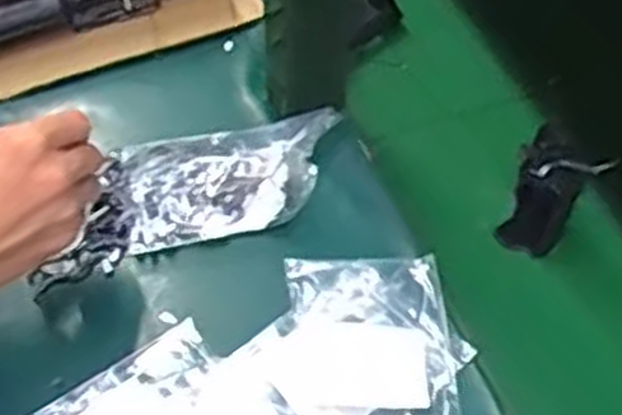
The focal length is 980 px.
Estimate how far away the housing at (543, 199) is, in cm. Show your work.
Endpoints: (561, 132), (502, 247)
Physical size ≈ 8.1 cm
Apparent size = √((561 - 502)² + (247 - 132)²) = 129 px
Depth = focal length · physical size / apparent size = 980 · 8.1 / 129 = 61.5 cm
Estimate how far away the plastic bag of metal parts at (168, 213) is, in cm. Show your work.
Endpoints: (36, 296), (340, 115)
Physical size ≈ 23.6 cm
Apparent size = √((340 - 36)² + (296 - 115)²) = 354 px
Depth = focal length · physical size / apparent size = 980 · 23.6 / 354 = 65.3 cm
